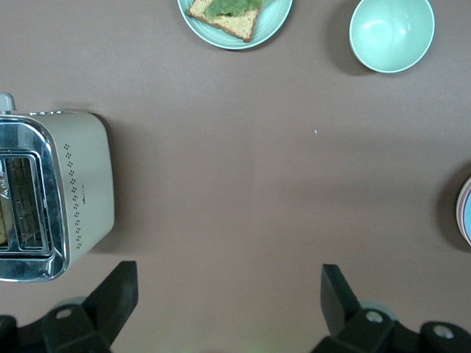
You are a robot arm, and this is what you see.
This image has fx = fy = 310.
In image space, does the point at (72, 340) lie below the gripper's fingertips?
Yes.

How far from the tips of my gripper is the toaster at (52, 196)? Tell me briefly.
Estimated at 391 mm.

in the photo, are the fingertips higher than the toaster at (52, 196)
No.

